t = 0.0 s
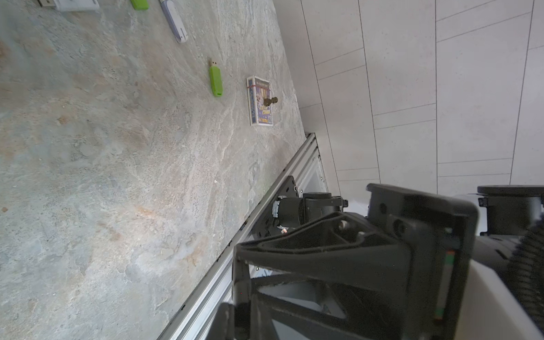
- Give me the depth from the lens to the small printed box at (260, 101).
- 465 millimeters
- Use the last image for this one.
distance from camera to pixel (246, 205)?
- 435 millimeters
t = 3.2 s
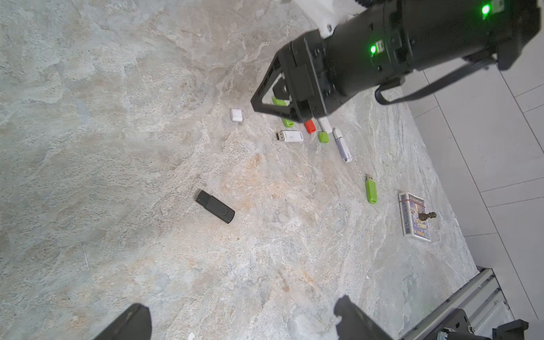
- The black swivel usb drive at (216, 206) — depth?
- 286 millimeters
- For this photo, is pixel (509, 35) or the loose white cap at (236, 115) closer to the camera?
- pixel (509, 35)
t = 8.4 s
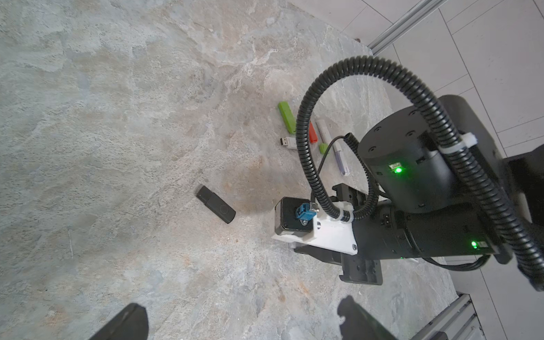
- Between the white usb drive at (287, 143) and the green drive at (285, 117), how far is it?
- 46 millimeters
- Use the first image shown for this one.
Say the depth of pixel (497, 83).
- 553 millimeters
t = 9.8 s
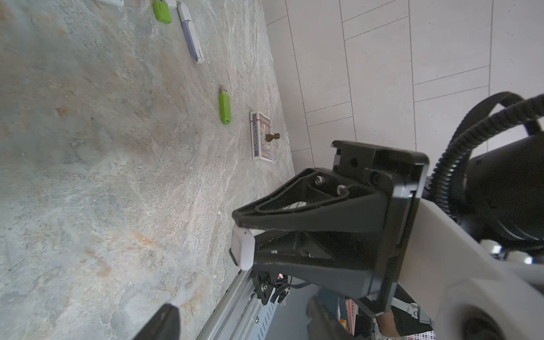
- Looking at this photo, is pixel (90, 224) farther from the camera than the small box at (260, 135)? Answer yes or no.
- no
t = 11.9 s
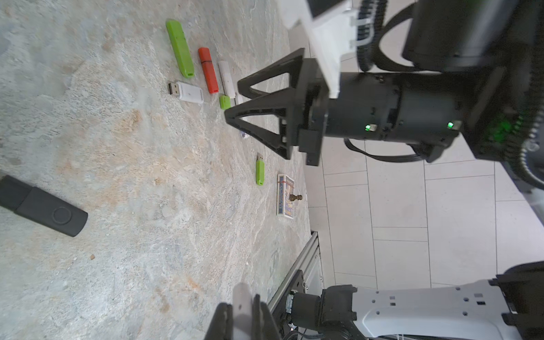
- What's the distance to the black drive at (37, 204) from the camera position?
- 130 millimeters
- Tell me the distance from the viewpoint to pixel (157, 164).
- 224 millimeters
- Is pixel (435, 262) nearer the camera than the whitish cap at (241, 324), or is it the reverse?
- the whitish cap at (241, 324)
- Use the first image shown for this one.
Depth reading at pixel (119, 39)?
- 248 millimeters
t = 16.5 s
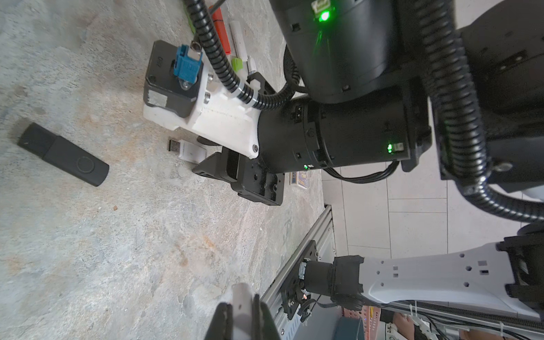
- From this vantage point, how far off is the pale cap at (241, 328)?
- 76 millimeters
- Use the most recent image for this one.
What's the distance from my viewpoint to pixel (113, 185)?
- 172 millimeters
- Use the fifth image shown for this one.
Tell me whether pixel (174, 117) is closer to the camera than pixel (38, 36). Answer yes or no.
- no
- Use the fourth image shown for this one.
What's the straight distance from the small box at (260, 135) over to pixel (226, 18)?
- 197 millimeters
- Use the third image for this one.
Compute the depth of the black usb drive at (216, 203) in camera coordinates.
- 268 millimeters
